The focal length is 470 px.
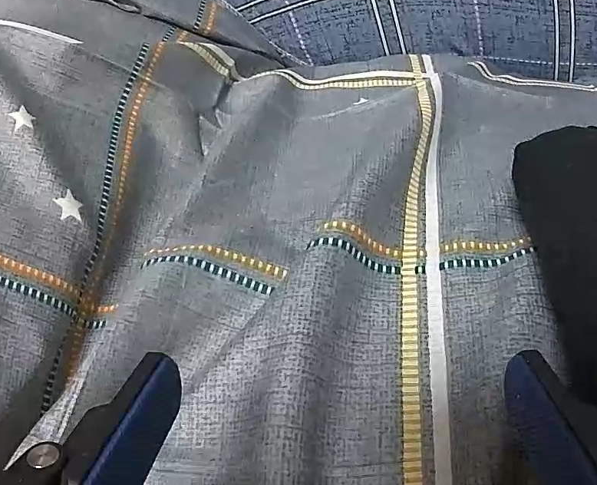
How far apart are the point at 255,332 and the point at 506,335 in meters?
0.10

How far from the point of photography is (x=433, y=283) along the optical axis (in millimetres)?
196

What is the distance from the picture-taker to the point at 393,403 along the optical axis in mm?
161

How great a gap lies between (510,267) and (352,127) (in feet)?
0.46

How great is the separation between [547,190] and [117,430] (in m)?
0.17

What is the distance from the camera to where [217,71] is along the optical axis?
328 mm

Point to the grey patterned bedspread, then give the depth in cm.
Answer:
[250,201], 24.8 cm

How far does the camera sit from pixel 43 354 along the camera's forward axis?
185mm

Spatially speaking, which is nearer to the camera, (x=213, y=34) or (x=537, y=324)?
(x=537, y=324)

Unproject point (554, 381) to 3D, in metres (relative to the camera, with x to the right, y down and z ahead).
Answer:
(0.055, 0.031, 0.089)

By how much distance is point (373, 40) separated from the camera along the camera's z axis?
374mm

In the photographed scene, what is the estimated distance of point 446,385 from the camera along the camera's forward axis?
0.16 m

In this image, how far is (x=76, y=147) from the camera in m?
0.24

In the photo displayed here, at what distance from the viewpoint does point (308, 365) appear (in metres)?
0.17

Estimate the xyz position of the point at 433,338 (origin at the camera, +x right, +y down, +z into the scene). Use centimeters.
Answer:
(5.2, 3.8, 17.7)

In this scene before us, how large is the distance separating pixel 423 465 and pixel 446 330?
5.7 centimetres

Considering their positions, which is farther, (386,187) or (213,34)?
(213,34)

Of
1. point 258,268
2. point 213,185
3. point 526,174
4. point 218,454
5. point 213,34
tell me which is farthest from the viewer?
point 213,34
